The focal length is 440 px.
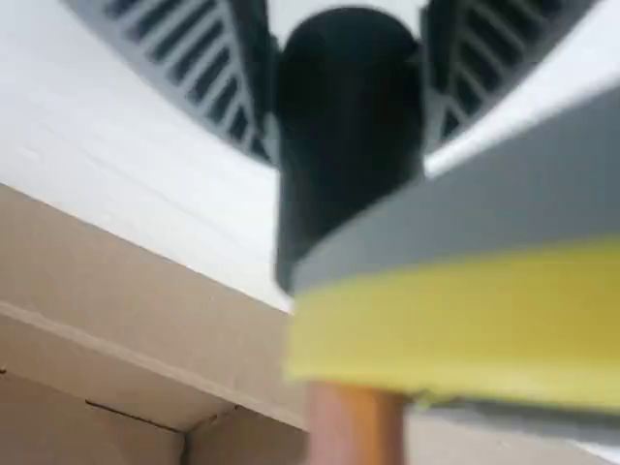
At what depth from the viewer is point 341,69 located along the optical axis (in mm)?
114

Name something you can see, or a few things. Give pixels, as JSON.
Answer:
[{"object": "black sleeve", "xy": [349, 154]}]

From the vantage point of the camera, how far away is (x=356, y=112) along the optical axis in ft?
0.370

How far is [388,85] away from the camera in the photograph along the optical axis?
116 mm

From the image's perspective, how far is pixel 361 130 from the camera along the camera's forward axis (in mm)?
112
